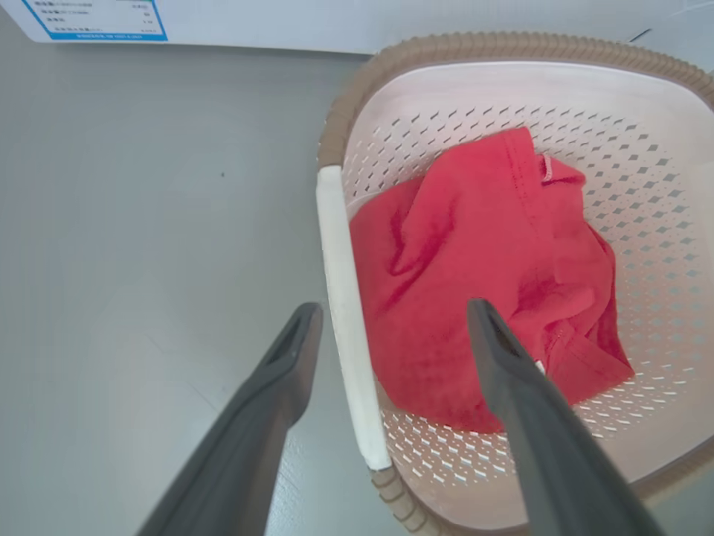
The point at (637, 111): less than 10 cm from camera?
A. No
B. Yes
A
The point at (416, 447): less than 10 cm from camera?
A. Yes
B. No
B
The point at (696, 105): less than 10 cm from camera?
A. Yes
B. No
B
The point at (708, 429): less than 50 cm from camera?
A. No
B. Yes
B
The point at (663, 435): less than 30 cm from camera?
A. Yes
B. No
A
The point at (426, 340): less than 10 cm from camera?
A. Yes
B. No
B
